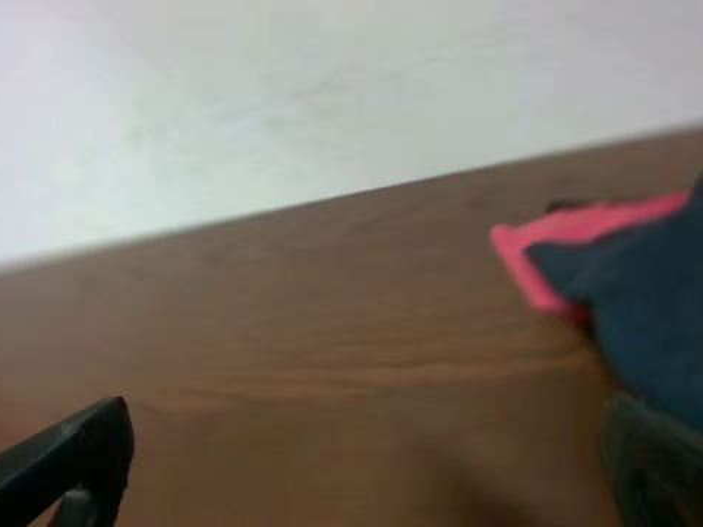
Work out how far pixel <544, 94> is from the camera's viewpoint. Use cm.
52.8 cm.
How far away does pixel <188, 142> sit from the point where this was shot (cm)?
63.2 cm.
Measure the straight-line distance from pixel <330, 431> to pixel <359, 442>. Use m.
0.024 m.
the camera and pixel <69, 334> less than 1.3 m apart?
Yes.
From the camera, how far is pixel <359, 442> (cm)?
30.1 cm.
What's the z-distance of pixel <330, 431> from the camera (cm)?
31.5 cm.
